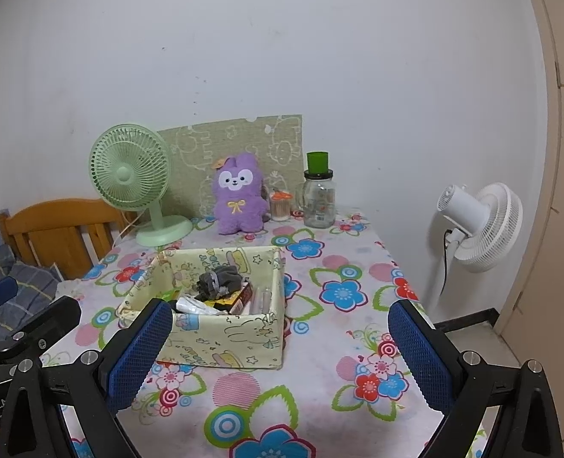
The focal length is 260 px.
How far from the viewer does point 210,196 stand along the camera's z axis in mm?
781

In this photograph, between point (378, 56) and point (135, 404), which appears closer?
point (135, 404)

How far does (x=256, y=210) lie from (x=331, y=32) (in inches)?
21.75

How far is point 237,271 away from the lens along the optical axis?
372 mm

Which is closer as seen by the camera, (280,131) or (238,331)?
(238,331)

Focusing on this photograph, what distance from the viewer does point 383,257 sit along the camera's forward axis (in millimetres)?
517

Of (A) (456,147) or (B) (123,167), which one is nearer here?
(B) (123,167)

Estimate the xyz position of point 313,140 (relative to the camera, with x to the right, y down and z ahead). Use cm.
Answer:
(9.1, -25.2, 71.6)

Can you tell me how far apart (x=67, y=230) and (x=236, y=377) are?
951 millimetres

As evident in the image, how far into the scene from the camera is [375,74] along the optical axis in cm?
62.9

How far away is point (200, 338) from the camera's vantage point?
0.887 feet

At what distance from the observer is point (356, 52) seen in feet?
1.978

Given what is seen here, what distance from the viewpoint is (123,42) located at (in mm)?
554

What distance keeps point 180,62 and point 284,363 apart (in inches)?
30.54

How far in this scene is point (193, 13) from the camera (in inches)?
21.22

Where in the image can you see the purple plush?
(238, 195)

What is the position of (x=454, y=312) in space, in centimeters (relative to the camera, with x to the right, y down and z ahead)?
(82.6, 40.1, 101.9)

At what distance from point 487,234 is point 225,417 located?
745 millimetres
